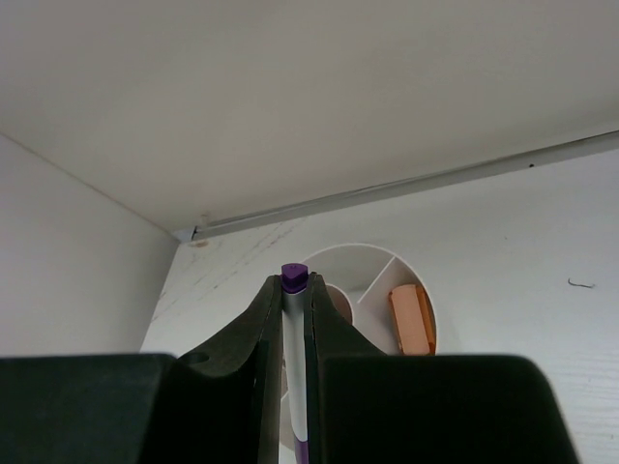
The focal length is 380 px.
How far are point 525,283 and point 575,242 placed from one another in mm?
51

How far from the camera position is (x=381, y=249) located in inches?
10.84

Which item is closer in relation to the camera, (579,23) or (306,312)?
(306,312)

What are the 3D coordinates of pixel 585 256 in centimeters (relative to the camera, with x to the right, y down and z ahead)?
(21.1, 1.7, 29.1)

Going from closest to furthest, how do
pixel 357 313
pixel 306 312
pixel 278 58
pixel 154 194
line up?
pixel 306 312 < pixel 357 313 < pixel 278 58 < pixel 154 194

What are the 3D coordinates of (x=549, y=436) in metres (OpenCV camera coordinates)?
(0.019, 0.016, 0.030)

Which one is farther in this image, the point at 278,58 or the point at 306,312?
the point at 278,58

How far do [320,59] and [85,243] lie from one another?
1.414 feet

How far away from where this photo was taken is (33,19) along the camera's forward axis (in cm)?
33.1

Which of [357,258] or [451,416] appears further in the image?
[357,258]

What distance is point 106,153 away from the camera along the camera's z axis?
0.486 m

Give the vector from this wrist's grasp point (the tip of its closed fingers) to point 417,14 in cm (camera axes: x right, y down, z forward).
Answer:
(8.3, -18.1, 12.8)

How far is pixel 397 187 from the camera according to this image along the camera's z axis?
1.421 ft

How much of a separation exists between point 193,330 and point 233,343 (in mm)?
440

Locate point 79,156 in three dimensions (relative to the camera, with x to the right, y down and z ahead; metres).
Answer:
(-0.307, -0.104, 0.501)

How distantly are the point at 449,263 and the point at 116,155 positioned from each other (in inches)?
16.55

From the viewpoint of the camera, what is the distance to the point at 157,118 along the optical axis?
1.365 feet

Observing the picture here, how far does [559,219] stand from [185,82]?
358 mm

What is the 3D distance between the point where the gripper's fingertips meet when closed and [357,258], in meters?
0.156

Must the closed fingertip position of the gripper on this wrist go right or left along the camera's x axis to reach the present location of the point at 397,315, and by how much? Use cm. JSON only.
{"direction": "right", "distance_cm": 6.4}

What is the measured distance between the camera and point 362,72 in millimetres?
327

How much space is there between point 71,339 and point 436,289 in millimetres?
473

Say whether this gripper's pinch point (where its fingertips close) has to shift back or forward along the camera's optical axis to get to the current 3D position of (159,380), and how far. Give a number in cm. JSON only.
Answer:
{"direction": "back", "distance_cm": 11.7}

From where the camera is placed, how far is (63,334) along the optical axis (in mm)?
499

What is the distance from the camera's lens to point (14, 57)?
37.1 cm

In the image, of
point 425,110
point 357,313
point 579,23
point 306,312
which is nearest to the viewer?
point 306,312

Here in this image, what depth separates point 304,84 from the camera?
0.348m
